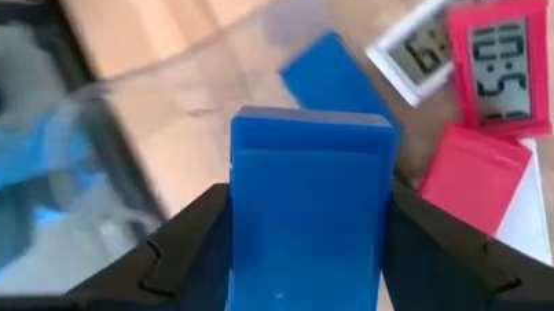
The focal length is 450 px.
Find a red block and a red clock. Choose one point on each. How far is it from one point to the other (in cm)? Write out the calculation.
Red block: at (474, 179), depth ≈ 18.9 cm
Red clock: at (499, 61), depth ≈ 18.1 cm
Gap across the image ≈ 5.0 cm
Depth gap = 18.9 − 18.1 = 0.8 cm
Distance = √(gap across the image² + depth gap²) = √(5.0² + 0.8²) = 5.1 cm
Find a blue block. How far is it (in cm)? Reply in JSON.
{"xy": [308, 242], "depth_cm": 9.5}
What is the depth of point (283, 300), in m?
0.098
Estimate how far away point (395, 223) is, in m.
0.090
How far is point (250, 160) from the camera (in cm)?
9.5
